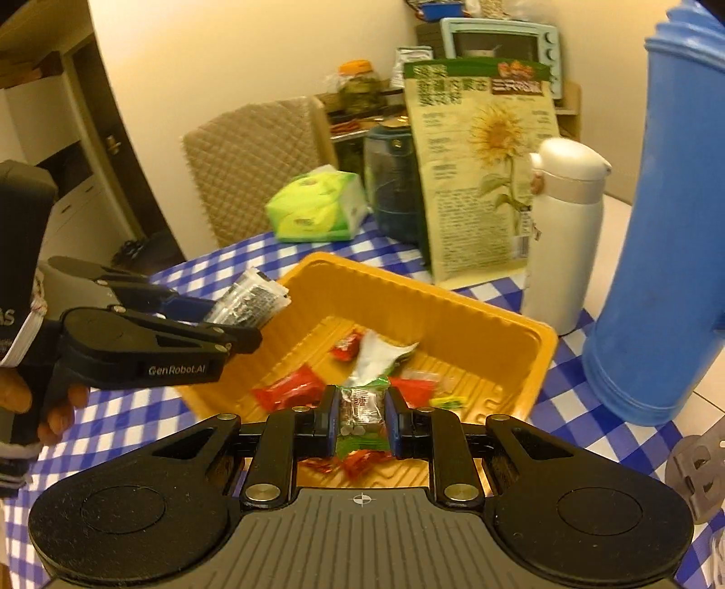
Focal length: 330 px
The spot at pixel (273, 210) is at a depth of 50.4 centimeters.
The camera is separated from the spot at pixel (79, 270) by 15.9 centimeters.
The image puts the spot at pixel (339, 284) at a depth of 36.6 centimeters.
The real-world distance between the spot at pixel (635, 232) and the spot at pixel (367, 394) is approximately 22.3 centimeters.
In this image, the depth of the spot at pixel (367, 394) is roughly 13.9 centimeters.
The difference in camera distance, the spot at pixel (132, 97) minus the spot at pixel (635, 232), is 70.6 centimeters.
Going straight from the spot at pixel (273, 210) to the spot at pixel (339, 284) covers 22.0 centimeters.
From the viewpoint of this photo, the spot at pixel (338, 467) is 25.7 centimeters away.
